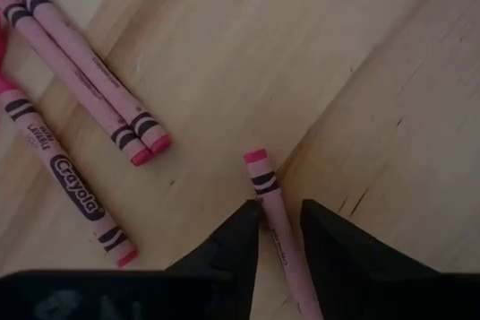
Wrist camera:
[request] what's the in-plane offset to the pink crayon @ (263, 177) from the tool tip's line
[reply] 0.8cm left / 1.7cm up
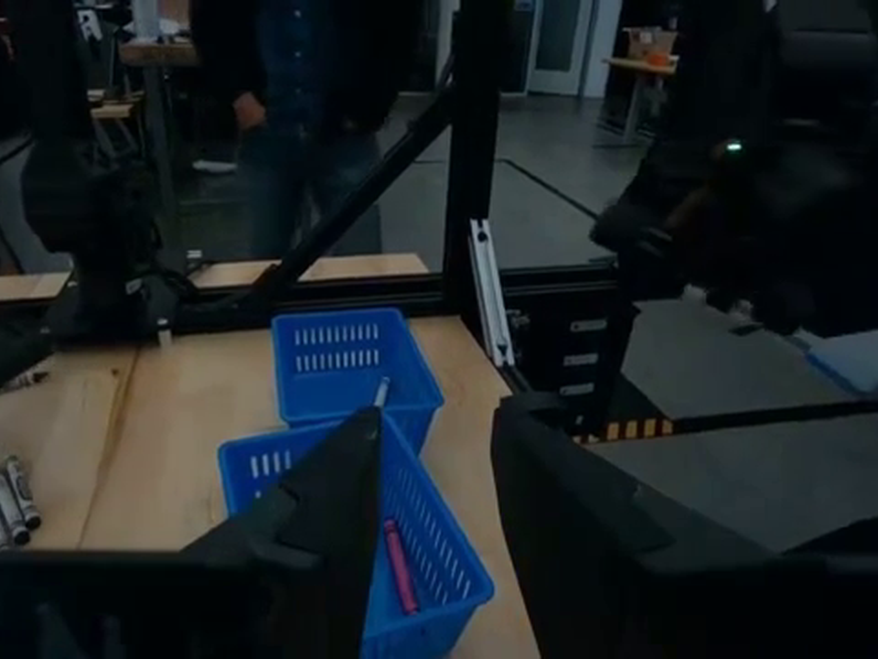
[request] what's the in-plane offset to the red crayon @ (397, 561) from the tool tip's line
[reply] 0.5cm left / 19.1cm down
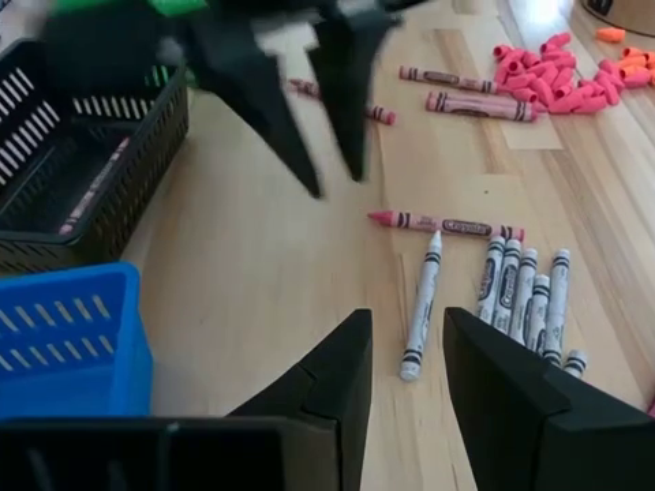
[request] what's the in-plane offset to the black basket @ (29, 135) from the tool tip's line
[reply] 22.7cm left / 2.5cm up
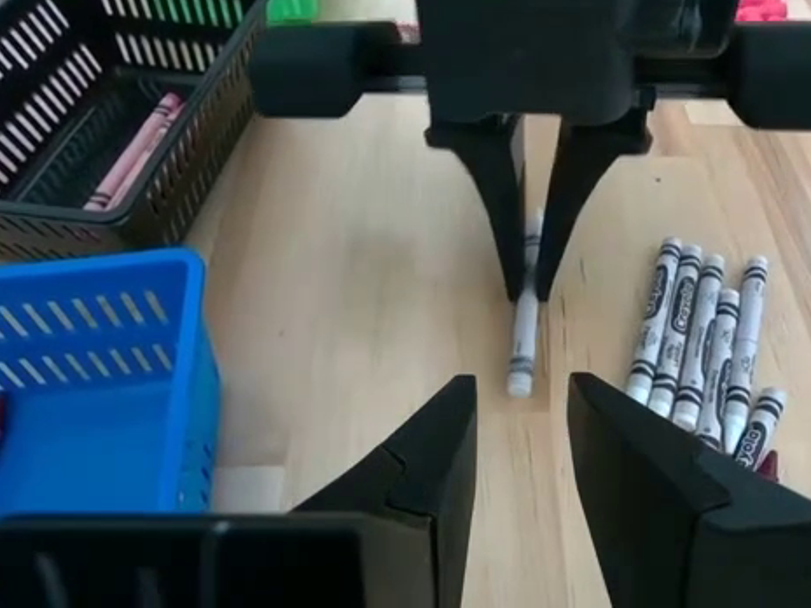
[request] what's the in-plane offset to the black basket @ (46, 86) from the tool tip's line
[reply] 21.2cm left / 5.5cm up
